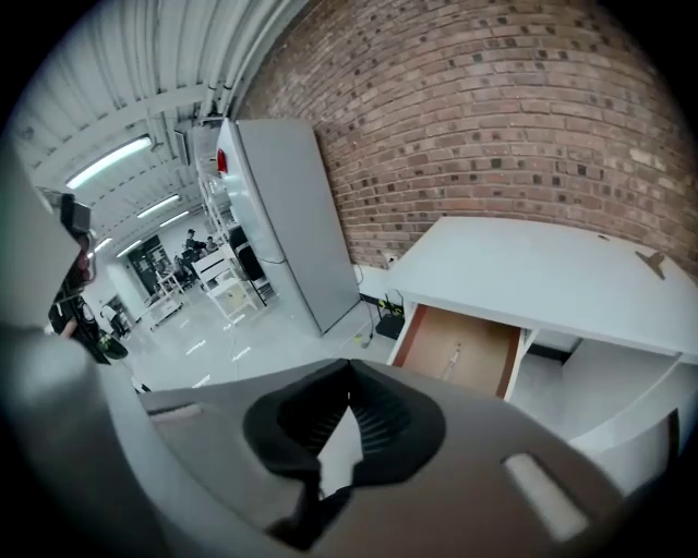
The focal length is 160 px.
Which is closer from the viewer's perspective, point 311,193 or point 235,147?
point 235,147

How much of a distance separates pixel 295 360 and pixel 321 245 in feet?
2.907

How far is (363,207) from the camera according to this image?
42.03 inches

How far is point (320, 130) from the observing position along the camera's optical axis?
924mm

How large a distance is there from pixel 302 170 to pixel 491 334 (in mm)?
1221

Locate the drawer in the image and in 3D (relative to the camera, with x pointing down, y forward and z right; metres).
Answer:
(480, 342), at (0.185, 0.372, 0.368)

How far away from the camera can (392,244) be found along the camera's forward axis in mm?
1075

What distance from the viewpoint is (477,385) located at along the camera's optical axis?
1.037ft

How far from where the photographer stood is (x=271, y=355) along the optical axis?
4.013 ft

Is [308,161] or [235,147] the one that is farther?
[308,161]

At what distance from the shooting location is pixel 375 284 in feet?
4.452

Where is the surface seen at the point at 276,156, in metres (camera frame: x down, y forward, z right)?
(-0.694, 0.771, -0.420)

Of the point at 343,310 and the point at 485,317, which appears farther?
the point at 343,310

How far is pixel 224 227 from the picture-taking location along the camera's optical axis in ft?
5.282

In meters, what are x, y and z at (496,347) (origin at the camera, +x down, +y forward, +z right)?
(0.193, 0.340, 0.403)

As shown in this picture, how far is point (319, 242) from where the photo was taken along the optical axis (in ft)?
3.643

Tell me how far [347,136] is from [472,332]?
1190mm

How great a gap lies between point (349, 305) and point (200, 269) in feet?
5.162
